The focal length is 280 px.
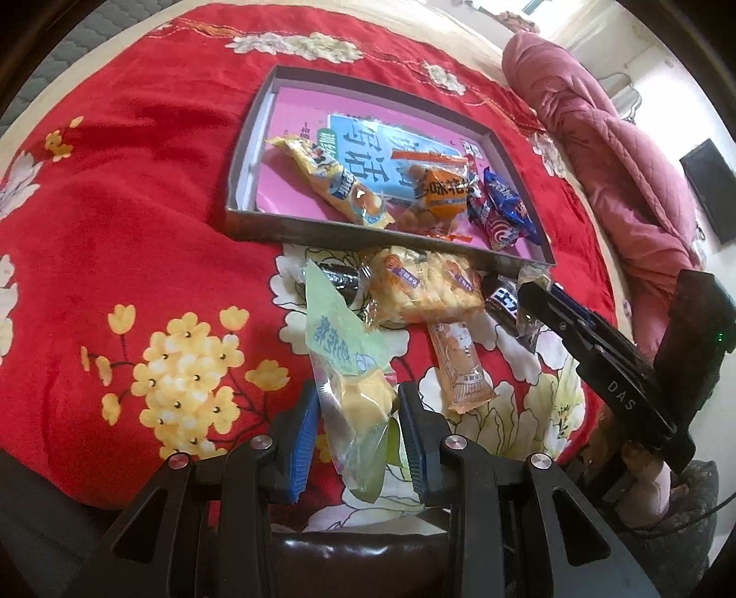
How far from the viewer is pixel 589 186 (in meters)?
0.49

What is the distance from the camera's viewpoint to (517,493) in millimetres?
62

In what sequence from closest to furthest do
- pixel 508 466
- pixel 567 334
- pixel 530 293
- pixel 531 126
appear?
1. pixel 508 466
2. pixel 567 334
3. pixel 530 293
4. pixel 531 126

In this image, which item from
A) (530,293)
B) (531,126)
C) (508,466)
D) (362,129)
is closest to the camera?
(508,466)

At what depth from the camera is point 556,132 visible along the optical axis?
0.55 m

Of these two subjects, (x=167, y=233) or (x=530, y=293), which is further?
(x=530, y=293)

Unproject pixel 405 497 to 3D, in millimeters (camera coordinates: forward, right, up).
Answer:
(157, 28, -119)

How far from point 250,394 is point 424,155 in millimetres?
213

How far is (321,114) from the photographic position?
0.775 feet

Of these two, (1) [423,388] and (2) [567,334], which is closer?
(2) [567,334]

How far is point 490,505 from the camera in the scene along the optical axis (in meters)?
0.05

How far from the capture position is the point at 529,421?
0.20m

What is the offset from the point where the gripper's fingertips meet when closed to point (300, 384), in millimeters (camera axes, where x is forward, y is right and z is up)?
(22, -34, -4)

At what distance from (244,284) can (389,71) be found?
390mm

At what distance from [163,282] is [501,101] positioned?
2.067 feet

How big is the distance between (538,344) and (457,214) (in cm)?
15.3

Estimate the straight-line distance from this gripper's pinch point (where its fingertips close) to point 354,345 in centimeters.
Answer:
2.4

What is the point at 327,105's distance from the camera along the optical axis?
24.5cm

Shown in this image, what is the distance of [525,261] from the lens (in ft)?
0.75

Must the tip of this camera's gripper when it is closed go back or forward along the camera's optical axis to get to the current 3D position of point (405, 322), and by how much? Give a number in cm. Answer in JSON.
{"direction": "forward", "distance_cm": 5.6}

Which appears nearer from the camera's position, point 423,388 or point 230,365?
point 230,365

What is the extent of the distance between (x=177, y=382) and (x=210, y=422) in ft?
0.09

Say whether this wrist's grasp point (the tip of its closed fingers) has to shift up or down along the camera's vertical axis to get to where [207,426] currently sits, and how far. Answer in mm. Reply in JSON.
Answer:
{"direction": "down", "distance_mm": 21}

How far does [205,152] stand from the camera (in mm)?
176

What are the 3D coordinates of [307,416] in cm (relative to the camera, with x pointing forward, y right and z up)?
(9.2, -1.9, -3.5)

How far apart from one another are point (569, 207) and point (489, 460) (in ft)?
1.84

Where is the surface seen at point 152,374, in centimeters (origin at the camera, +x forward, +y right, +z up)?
(11.6, -11.0, -3.1)
